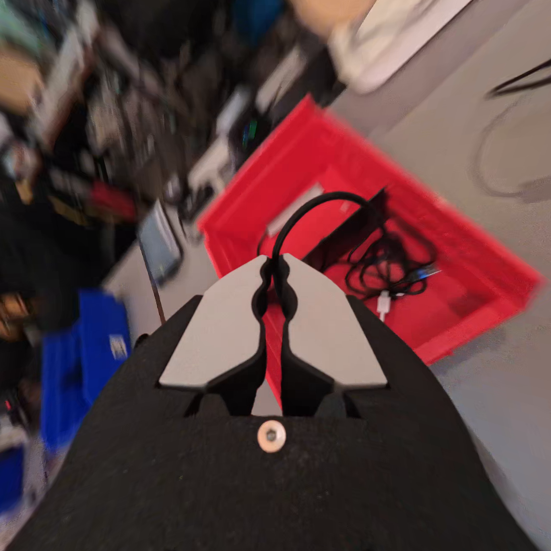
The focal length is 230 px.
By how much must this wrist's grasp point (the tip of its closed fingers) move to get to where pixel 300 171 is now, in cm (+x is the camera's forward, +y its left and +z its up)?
(19.3, -3.8, 14.2)

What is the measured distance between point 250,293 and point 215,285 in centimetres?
1.6

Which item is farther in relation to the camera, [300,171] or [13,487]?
[13,487]

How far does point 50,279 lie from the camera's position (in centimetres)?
66.1

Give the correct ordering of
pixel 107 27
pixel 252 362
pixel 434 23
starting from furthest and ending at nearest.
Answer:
pixel 107 27, pixel 434 23, pixel 252 362

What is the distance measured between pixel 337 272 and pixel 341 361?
256mm

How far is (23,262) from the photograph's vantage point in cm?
65.6

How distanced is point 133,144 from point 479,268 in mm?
3124

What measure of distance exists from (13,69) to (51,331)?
2151 millimetres

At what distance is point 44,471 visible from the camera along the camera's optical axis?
681mm

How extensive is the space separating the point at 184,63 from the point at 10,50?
53.12 inches

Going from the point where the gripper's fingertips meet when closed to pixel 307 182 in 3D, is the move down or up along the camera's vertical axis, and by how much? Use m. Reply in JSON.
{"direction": "up", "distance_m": 0.134}

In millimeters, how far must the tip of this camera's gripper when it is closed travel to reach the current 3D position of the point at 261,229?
257

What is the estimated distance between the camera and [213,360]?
6.9 cm

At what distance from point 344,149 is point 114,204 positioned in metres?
2.373

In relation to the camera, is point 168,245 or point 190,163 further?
point 190,163

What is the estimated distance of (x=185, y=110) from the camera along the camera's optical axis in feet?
6.615

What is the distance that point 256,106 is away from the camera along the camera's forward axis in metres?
0.367

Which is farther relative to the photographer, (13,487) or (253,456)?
(13,487)

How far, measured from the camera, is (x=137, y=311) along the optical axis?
0.579m

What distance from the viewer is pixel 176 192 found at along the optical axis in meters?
0.519

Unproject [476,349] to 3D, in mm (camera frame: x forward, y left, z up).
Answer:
(227, -197, -73)

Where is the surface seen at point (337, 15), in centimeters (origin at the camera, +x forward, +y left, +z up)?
(23.6, -6.3, 26.6)

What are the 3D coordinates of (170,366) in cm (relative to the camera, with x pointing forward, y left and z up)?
(6.7, 3.0, -2.6)

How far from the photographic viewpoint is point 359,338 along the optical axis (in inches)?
2.99

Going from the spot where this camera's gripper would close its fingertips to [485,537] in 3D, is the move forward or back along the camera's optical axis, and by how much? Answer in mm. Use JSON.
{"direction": "back", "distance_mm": 106}

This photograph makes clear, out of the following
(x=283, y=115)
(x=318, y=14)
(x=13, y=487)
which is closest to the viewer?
(x=318, y=14)
